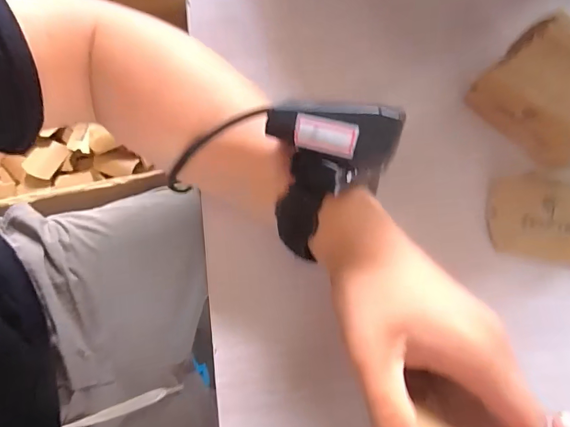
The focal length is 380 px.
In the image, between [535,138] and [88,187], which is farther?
[88,187]

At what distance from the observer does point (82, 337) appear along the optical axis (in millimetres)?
447

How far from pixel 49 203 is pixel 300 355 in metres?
0.484

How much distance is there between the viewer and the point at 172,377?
1.464 feet

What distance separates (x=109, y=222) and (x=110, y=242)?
2.7 cm

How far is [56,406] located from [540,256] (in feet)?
1.629

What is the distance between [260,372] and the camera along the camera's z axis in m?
0.262

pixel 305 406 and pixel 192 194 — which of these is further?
pixel 192 194

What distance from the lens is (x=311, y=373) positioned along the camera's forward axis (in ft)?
0.859

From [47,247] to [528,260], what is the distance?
0.489 metres

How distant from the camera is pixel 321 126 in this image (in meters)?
0.197

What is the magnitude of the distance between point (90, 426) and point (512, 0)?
597 mm

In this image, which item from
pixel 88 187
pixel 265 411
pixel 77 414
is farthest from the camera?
pixel 88 187

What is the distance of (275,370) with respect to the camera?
0.263 meters

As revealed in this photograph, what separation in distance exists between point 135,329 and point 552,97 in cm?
46.8

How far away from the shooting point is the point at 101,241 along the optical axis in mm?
462

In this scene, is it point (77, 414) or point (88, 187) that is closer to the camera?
point (77, 414)

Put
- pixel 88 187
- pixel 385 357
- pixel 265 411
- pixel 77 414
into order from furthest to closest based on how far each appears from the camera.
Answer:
pixel 88 187, pixel 77 414, pixel 265 411, pixel 385 357

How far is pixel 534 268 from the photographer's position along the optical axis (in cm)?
27.6

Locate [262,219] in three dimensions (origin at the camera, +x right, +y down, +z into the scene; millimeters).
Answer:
(-16, 4, 269)

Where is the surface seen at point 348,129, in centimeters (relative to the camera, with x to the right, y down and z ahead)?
(3.2, -4.3, 19.2)

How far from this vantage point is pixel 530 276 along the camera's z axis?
0.902 feet

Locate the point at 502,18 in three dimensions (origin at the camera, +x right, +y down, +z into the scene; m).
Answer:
(0.196, -0.175, 0.337)
